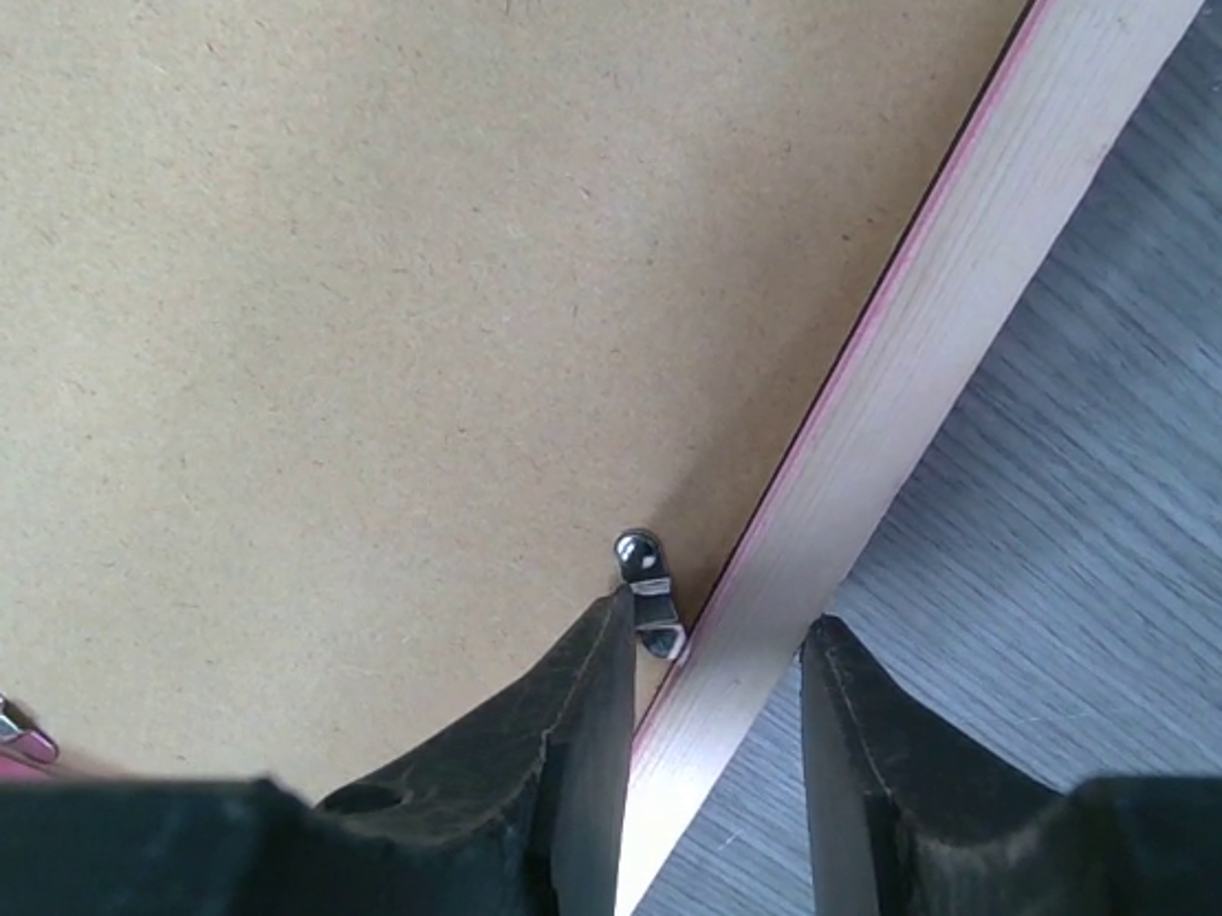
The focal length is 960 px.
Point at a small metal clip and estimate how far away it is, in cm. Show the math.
Location: (639, 549)
Edge pixels: (633, 528), (668, 658)
Span in the image = √((668 − 633)² + (658 − 528)²) = 135 px
Physical span ≈ 2.2 cm
Distance from the camera = focal length × physical span ÷ span in the image = 960 × 2.2 ÷ 135 = 15.6 cm
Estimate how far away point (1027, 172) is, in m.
0.108
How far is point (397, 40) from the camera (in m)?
0.117
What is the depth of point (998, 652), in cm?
16.3
